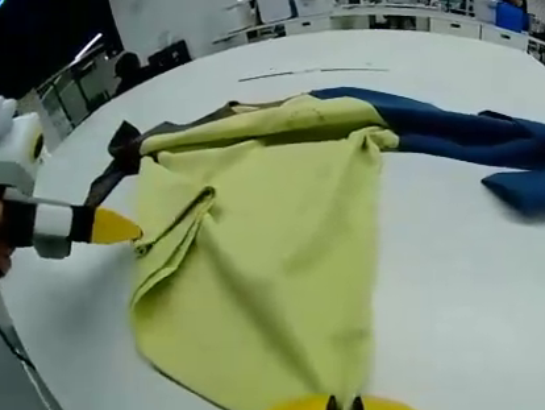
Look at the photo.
Relative to the camera, the blue sleeve seen at x=494, y=148 sits at a depth of 18.6 centimetres.
Between the yellow garment seen at x=269, y=259 and the point at x=378, y=88, the more distant from the lens is the point at x=378, y=88.
The point at x=246, y=357 has a depth from the camera of 12.2 centimetres.
The straight-line distance between the blue sleeve seen at x=494, y=148 and the yellow garment seen at x=269, y=259 is 21.5 centimetres.
As for the point at x=479, y=281 and the point at x=452, y=168, the farther away is the point at x=452, y=168.
